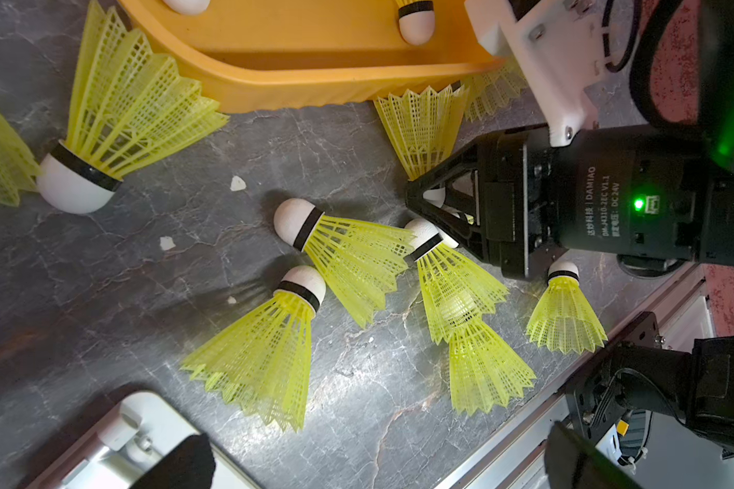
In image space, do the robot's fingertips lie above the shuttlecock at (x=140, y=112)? No
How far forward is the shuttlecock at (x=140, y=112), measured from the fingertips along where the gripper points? 0.093 m
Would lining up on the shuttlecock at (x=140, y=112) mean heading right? No
